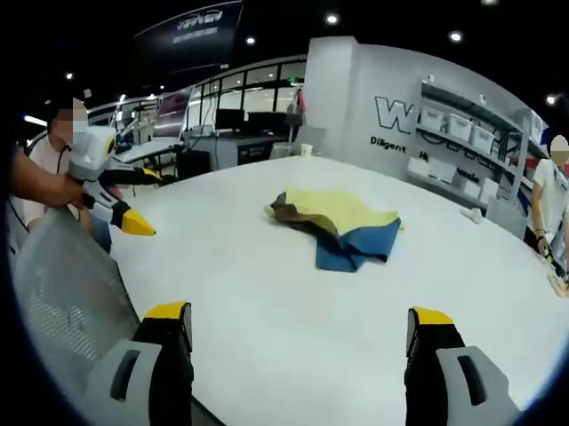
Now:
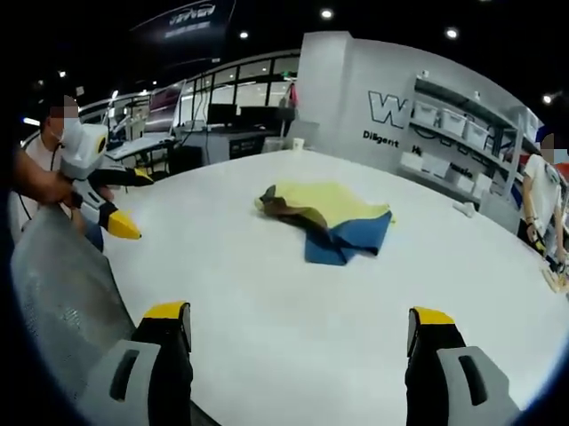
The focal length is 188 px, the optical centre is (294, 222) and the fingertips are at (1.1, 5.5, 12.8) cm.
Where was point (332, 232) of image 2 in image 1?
[343, 239]
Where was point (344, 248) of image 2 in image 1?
[354, 255]
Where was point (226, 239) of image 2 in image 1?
[237, 244]
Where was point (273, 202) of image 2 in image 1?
[284, 209]
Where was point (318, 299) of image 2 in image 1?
[328, 305]
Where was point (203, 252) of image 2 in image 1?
[213, 256]
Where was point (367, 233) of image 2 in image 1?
[377, 241]
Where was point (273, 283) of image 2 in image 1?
[284, 289]
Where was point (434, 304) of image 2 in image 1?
[434, 306]
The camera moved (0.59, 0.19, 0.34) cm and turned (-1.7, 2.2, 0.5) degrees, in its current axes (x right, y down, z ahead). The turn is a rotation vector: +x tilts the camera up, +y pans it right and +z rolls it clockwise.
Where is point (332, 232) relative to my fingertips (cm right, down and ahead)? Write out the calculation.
Match in image 1: (343, 239)
Lens distortion: small
With the camera's turn undone = (343, 239) rotated by (1.7, -2.2, -0.5) degrees = (335, 233)
Shift in x = 335 - 332 = 3 px, too small to triangulate
Estimated depth ≈ 31.7 cm
Right of the camera = (x - centre x) * depth / focal length = (332 - 294) * 31.7 / 188 = 6.4 cm
Down from the camera = (y - centre y) * depth / focal length = (232 - 222) * 31.7 / 188 = 1.7 cm
Offset = (right, down, depth) - fingertips = (6.4, 1.7, 31.7) - (1.1, 5.5, 12.8) = (5.3, -3.8, 18.9) cm
Between the fingers? no
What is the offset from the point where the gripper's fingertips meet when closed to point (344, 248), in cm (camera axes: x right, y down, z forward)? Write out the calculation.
Match in image 1: (354, 255)
Lens distortion: small
With the camera's turn undone = (354, 255) rotated by (1.7, -2.2, -0.5) degrees = (346, 248)
Shift in x = 346 - 344 = 2 px, too small to triangulate
Estimated depth ≈ 30.9 cm
Right of the camera ≈ 8.4 cm
Down from the camera ≈ 4.5 cm
Offset = (right, down, depth) - fingertips = (8.4, 4.5, 30.9) - (1.1, 5.5, 12.8) = (7.3, -1.0, 18.1) cm
Between the fingers? no
